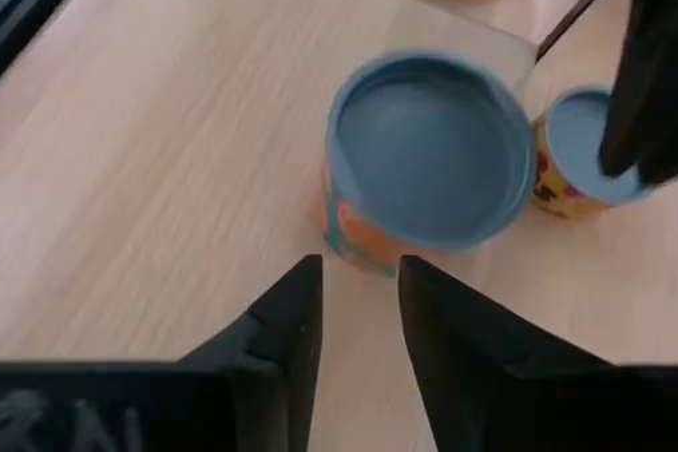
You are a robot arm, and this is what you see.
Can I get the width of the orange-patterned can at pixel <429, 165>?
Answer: 62 millimetres
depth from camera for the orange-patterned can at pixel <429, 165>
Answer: 132 millimetres
